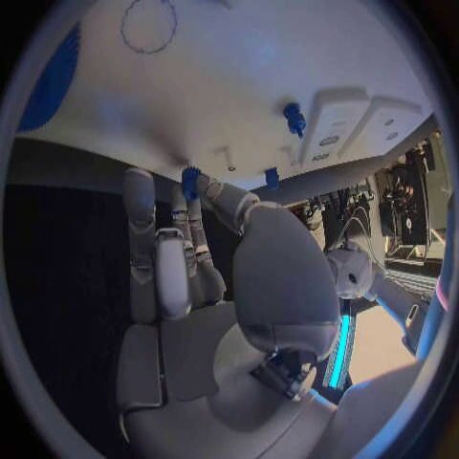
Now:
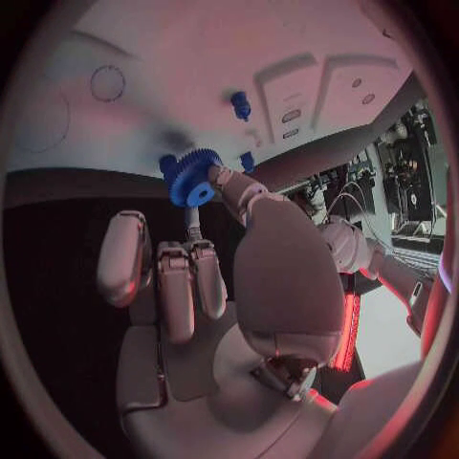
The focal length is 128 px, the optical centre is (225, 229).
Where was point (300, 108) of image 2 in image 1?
[339, 135]
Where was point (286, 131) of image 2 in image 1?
[318, 154]
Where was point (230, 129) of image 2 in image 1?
[270, 142]
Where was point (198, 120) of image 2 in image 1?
[245, 122]
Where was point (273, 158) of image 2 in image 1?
[293, 177]
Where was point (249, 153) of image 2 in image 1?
[274, 169]
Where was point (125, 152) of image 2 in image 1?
[146, 141]
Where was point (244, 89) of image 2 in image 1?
[301, 104]
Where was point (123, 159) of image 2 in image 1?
[141, 149]
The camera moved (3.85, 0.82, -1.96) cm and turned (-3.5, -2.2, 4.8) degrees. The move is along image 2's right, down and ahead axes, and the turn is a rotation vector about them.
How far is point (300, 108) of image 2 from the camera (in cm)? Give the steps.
In image 1: (339, 135)
Lens distortion: too large to triangulate
Depth by eye ≈ 10.4 cm
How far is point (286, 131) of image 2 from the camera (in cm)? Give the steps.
In image 1: (318, 154)
Lens distortion: too large to triangulate
Depth by eye ≈ 14.3 cm
